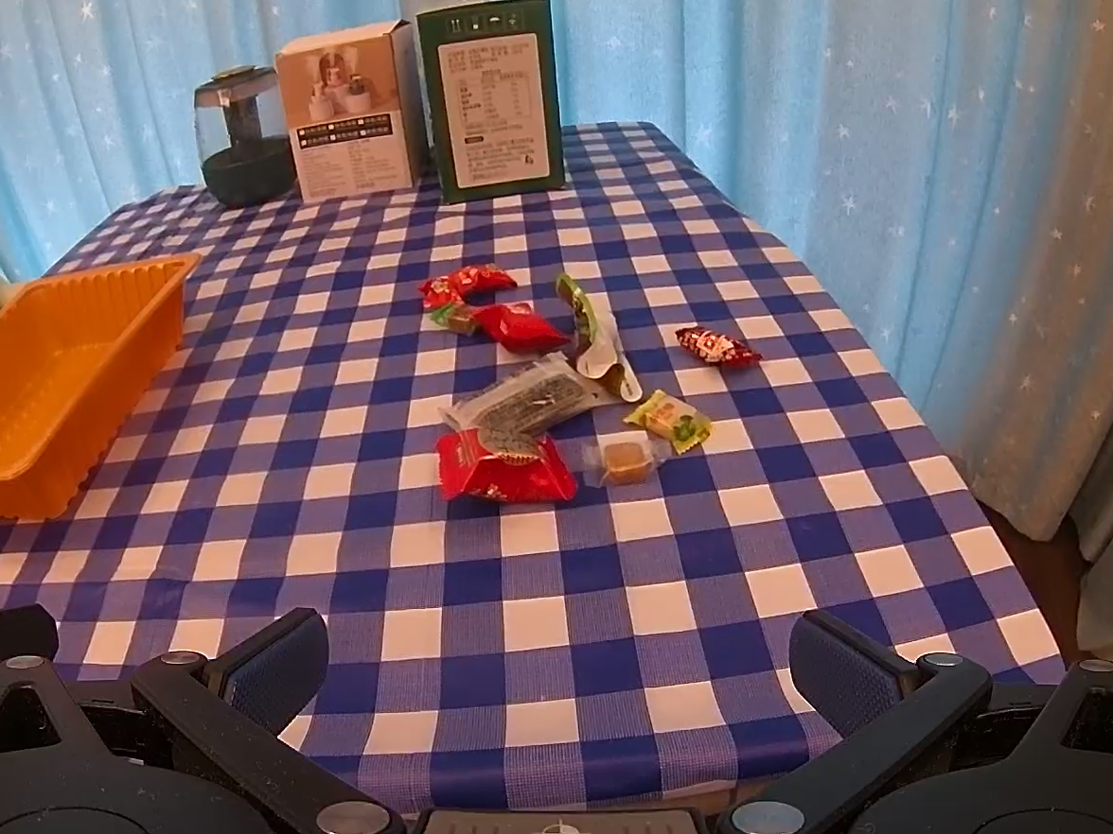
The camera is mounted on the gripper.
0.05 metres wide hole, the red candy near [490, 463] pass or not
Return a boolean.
true

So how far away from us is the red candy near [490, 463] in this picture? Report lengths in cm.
~34.3 centimetres

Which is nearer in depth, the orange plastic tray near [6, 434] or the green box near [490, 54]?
the orange plastic tray

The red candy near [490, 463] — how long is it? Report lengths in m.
~0.064 metres

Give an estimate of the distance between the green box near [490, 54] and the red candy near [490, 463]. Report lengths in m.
~0.451 metres

